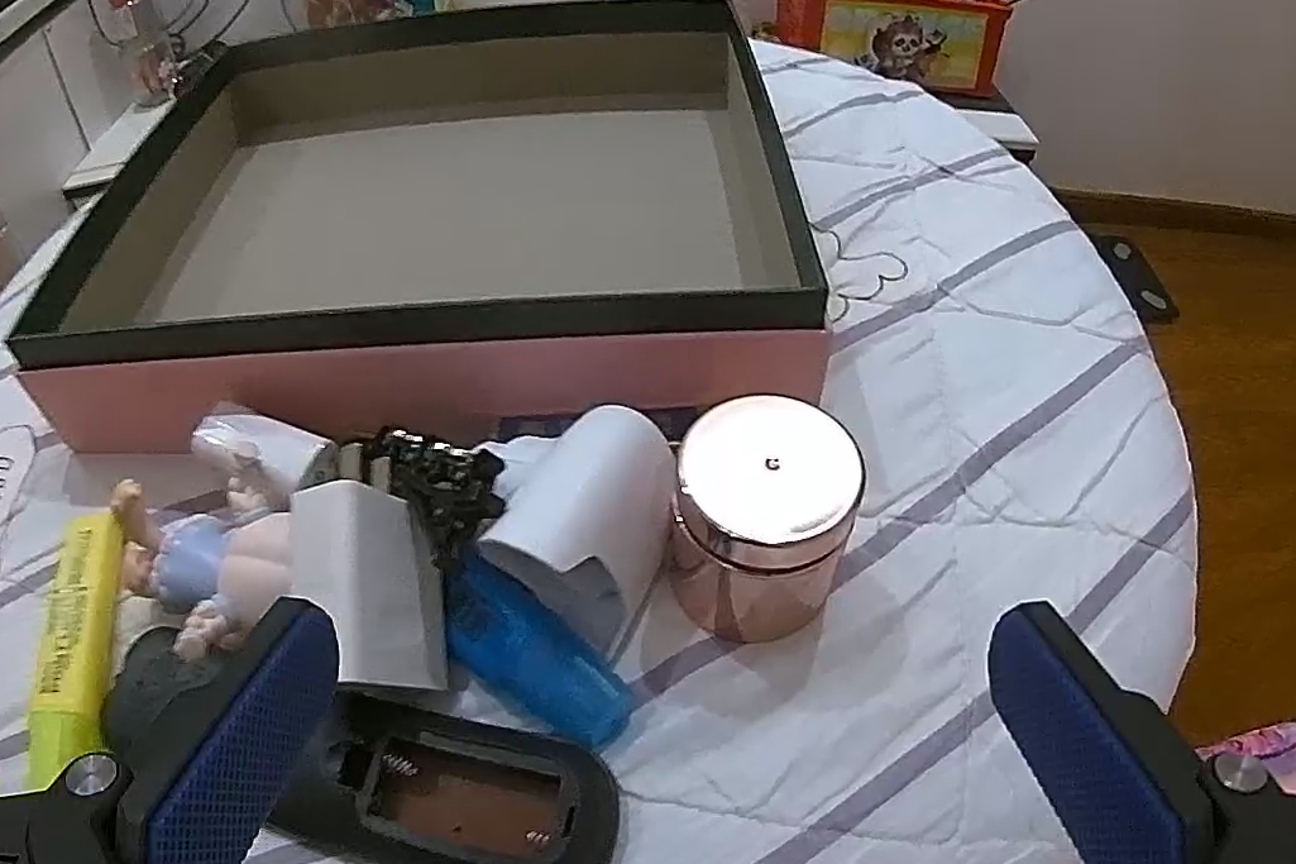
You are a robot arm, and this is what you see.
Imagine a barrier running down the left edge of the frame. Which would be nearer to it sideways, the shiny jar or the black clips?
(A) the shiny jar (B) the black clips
(B)
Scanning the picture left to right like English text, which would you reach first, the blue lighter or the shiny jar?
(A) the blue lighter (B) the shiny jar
(A)
